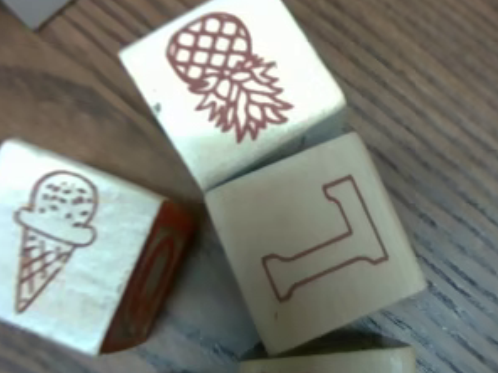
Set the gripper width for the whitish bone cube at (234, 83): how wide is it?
2.9 cm
